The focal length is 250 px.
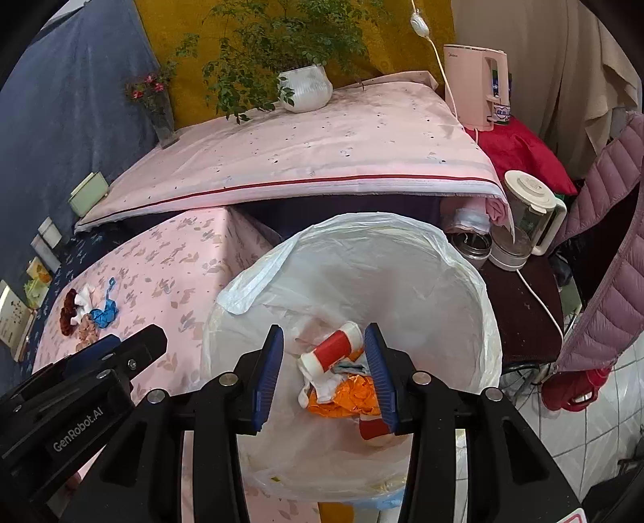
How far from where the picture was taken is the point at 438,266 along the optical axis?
0.22 m

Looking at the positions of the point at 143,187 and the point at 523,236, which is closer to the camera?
the point at 523,236

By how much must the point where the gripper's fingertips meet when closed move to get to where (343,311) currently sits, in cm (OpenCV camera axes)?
(2.7, 2.3, 22.3)

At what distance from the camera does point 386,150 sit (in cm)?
33.4

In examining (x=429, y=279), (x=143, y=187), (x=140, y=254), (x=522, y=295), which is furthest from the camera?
(x=143, y=187)

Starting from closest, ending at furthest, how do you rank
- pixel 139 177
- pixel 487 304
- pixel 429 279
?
pixel 487 304, pixel 429 279, pixel 139 177

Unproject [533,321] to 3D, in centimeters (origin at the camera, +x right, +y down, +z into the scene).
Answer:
(47.0, 11.4, 40.1)

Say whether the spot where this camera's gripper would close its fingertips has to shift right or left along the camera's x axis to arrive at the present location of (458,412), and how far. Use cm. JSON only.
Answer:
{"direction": "right", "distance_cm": 4.2}

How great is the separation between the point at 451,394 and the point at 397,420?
20mm

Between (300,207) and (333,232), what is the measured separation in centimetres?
30.5

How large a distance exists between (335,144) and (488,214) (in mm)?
270

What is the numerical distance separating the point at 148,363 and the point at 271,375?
0.07 metres

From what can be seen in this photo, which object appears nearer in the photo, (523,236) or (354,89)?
(523,236)

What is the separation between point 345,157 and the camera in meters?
0.34

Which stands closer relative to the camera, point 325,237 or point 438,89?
point 325,237

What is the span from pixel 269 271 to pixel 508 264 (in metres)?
0.55

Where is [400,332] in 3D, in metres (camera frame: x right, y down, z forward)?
(0.109, 0.088, 0.334)

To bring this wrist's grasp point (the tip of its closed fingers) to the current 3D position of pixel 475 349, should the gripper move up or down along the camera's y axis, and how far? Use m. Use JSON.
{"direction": "down", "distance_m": 0.031}

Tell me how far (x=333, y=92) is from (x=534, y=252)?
828 millimetres

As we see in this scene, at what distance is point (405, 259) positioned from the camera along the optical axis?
0.25m

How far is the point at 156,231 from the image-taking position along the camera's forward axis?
409 millimetres

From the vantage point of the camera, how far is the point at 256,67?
538mm

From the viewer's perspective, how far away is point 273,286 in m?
0.26

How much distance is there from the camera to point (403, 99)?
545mm

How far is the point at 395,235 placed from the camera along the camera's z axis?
24.4 cm

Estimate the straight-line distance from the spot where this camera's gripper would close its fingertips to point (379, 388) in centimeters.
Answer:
4.9

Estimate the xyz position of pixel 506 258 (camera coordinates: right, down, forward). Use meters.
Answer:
(0.436, -0.030, 0.478)
